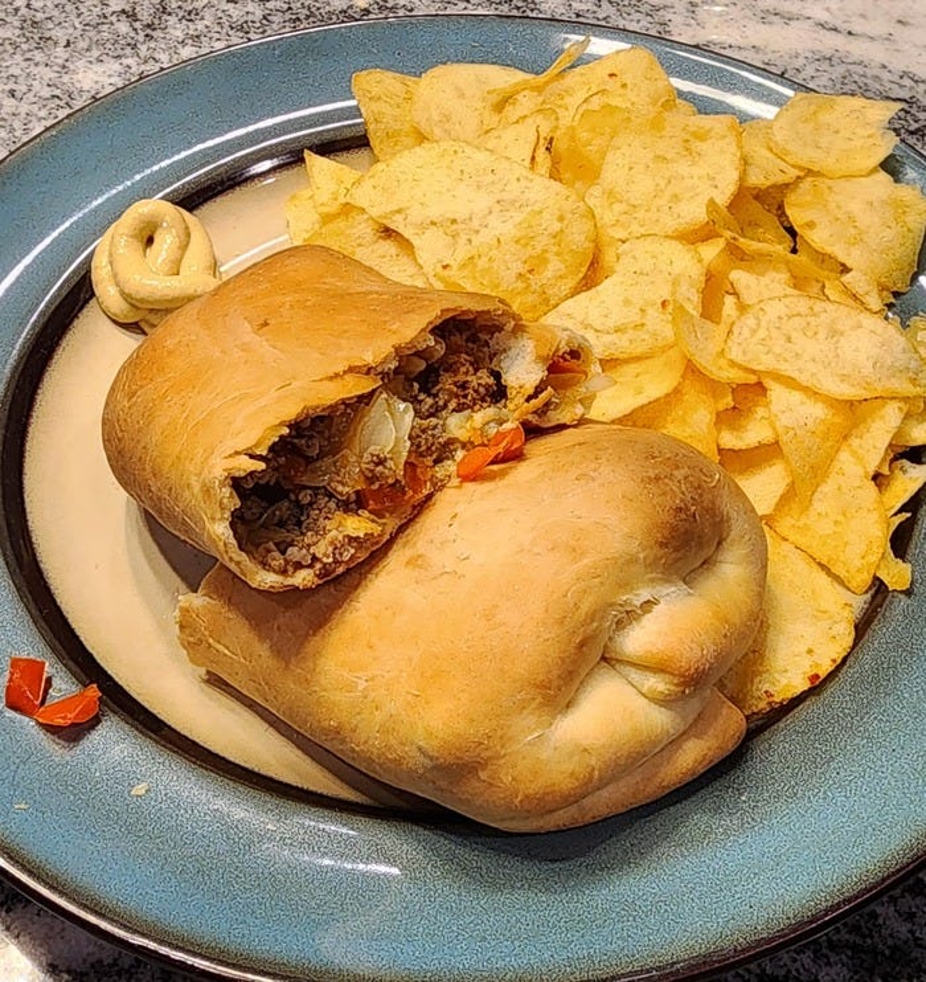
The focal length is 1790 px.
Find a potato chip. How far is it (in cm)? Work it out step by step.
Position in the image: (482, 224)
Edge pixels: (365, 174), (588, 266)
Apparent size = sqrt((588 - 365)**2 + (266 - 174)**2) = 241 px
Physical size ~ 6.3 cm
Distance = focal length * physical size / apparent size = 1790 * 6.3 / 241 = 46.8 cm
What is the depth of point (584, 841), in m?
0.384
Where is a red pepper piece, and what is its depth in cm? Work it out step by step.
Position in the image: (398, 491)
Edge pixels: (364, 507), (430, 474)
Apparent size = sqrt((430 - 364)**2 + (507 - 474)**2) = 74 px
Physical size ~ 1.6 cm
Distance = focal length * physical size / apparent size = 1790 * 1.6 / 74 = 38.7 cm
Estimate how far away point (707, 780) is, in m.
0.393
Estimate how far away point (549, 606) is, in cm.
36.1
